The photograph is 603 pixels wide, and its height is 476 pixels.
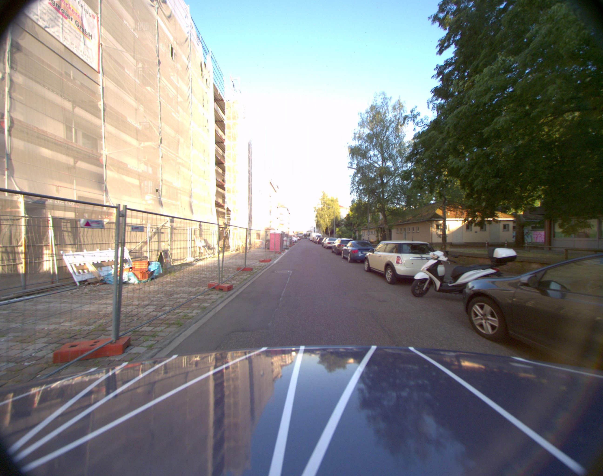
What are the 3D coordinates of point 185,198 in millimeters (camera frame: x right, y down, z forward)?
(-7218, -2595, 13033)

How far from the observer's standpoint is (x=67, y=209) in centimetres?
661

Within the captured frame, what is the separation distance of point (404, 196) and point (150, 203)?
810 inches

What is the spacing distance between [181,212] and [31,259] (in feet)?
27.2

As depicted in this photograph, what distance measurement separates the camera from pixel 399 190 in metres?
19.1

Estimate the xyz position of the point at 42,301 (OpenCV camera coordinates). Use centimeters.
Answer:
(-642, 150, 522)

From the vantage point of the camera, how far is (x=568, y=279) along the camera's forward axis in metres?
2.28

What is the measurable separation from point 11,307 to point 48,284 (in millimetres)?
2757

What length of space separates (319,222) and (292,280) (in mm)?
61667

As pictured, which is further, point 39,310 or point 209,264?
point 209,264

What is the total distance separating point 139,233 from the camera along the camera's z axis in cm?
1120

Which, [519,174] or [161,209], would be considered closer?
[519,174]

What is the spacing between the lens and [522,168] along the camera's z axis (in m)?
6.07

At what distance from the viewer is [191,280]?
807cm

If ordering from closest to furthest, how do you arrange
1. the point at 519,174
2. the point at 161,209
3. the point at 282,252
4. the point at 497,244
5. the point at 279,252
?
1. the point at 519,174
2. the point at 161,209
3. the point at 279,252
4. the point at 282,252
5. the point at 497,244

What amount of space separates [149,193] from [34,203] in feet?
14.5

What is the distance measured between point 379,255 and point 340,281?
1.87m

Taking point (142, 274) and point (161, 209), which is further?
point (161, 209)

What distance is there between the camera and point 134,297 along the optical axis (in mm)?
5910

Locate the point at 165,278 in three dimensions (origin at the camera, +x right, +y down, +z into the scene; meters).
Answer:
(-5.39, 1.48, 8.31)

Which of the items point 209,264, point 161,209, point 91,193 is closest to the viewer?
point 91,193

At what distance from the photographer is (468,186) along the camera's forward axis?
819cm

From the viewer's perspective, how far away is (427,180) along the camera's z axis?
8913 millimetres
